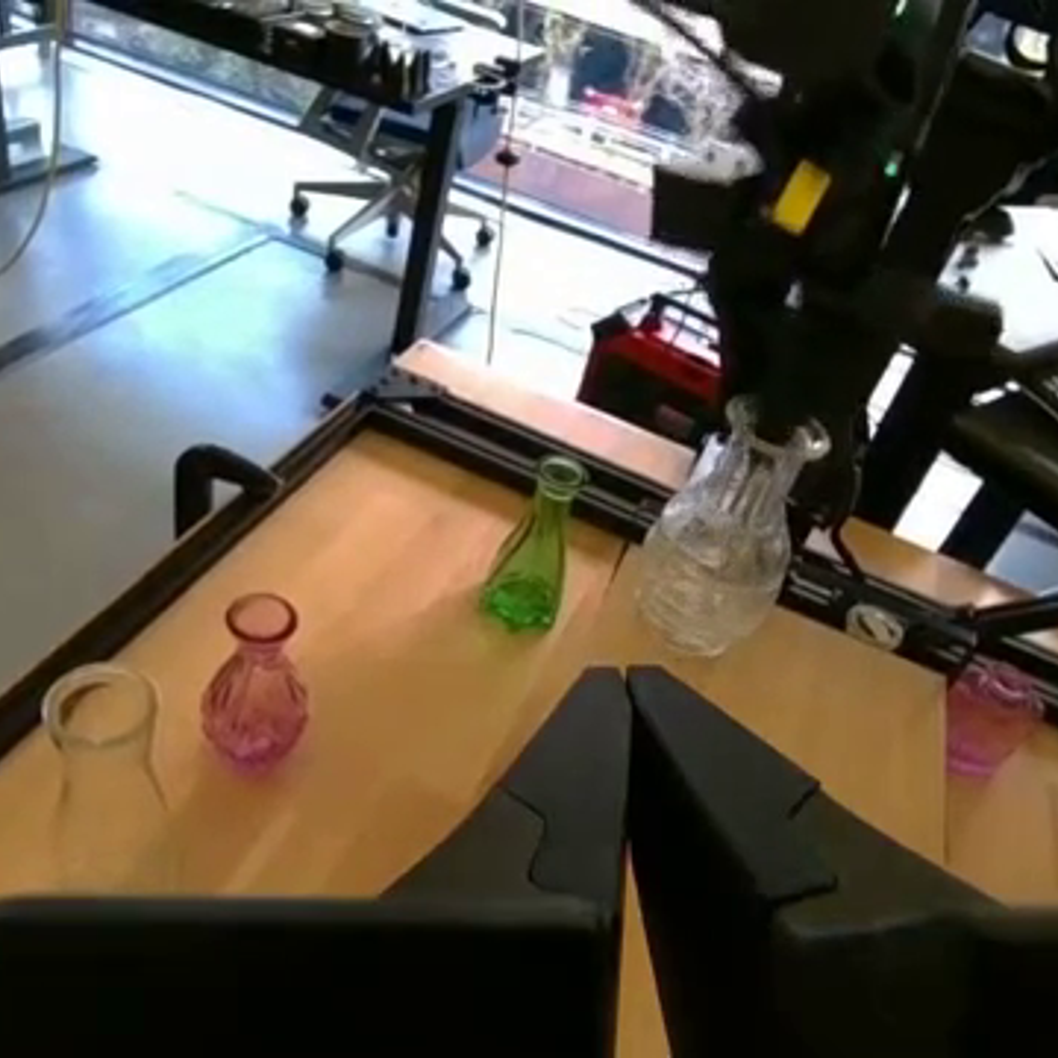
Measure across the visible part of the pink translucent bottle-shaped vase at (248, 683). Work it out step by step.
Real span ~ 5.0 cm
Opposite edges: (210, 683), (301, 683)
Apparent span = 301 - 210 = 91 px
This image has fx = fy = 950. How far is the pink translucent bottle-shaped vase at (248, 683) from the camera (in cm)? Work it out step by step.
Distance from the camera = focal length * real span / apparent span = 950 * 5.0 / 91 = 52.2 cm
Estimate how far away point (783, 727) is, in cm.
47.6
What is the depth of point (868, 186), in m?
0.386
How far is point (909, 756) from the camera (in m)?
0.484
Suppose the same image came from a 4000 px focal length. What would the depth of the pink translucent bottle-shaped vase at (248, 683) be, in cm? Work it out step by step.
Distance from the camera = focal length * real span / apparent span = 4000 * 5.0 / 91 = 219.8 cm
